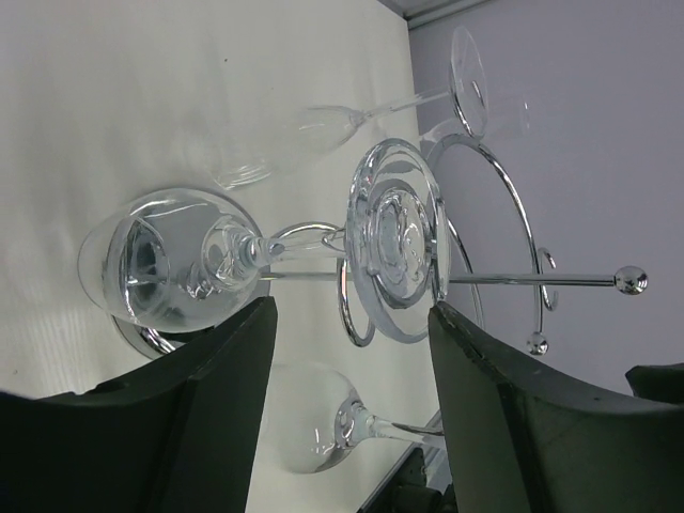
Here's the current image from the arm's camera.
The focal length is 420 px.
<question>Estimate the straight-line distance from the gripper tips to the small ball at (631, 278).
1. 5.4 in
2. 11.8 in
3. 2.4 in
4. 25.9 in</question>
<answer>1</answer>
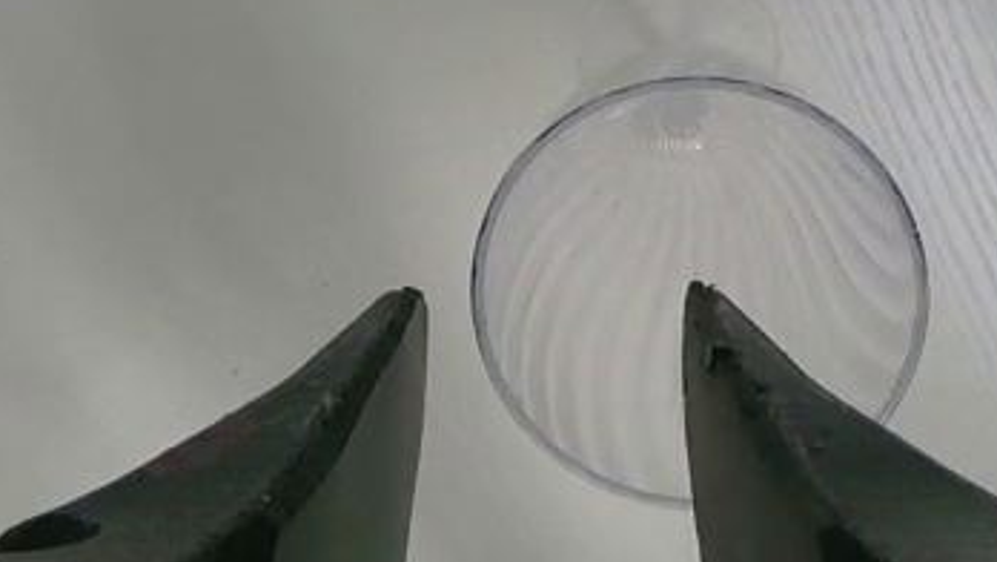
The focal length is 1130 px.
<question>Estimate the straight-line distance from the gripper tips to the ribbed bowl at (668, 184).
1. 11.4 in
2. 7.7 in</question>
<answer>2</answer>
